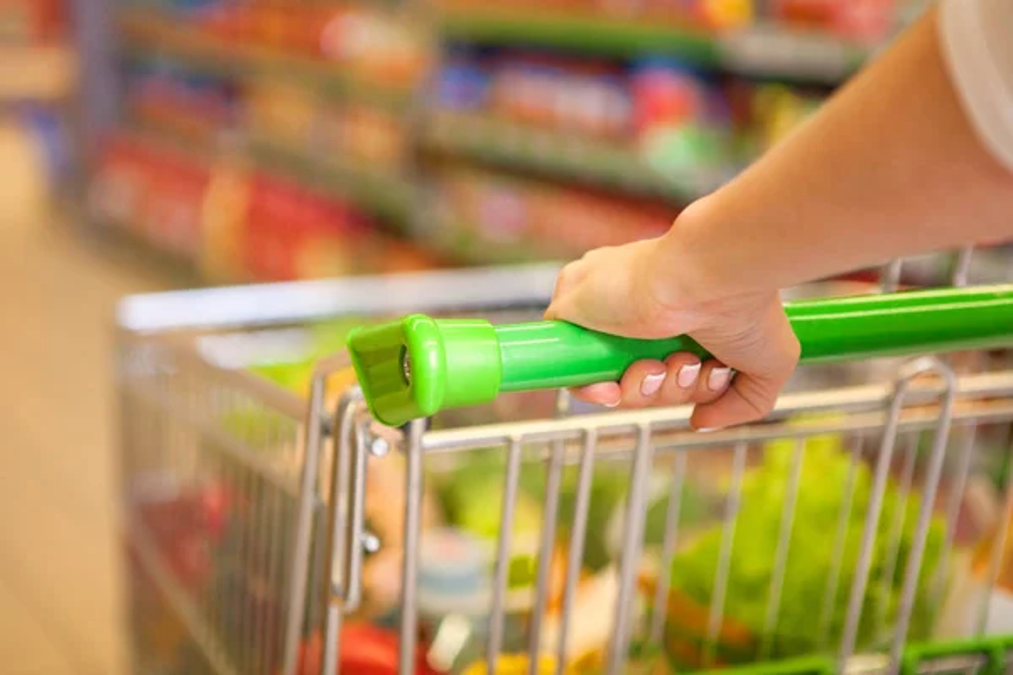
[INFO] more distant: the green vegetable located at column 804, row 557 or the cart metal bar located at column 333, row 297: the cart metal bar
[INFO] the green vegetable located at column 804, row 557 width estimate: 0.183 m
[INFO] the green handle end cap located at column 426, row 367 physical width: 0.051 m
[INFO] the cart metal bar located at column 333, row 297 real width: 0.025 m
